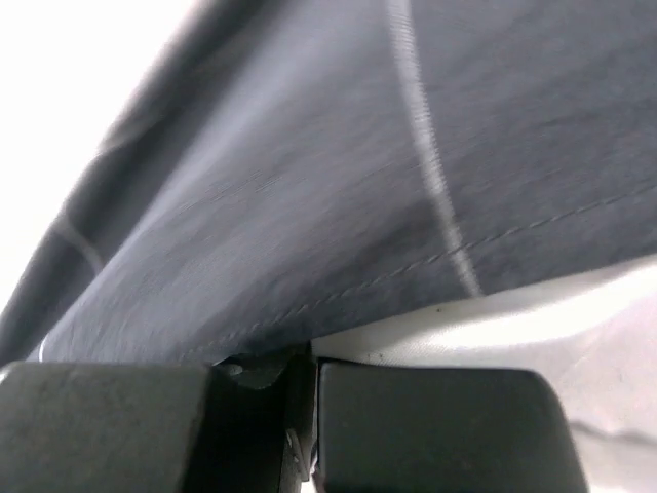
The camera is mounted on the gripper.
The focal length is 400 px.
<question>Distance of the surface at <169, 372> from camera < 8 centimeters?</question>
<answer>Yes</answer>
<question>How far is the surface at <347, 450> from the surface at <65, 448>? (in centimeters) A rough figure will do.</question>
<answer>Roughly 2 centimeters.</answer>
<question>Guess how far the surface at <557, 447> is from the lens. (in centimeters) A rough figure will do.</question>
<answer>The depth is 3 centimeters.</answer>
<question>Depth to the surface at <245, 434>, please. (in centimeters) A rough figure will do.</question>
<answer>I'd say 5 centimeters.</answer>
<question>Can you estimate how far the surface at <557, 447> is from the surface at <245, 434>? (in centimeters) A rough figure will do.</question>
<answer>Approximately 3 centimeters.</answer>
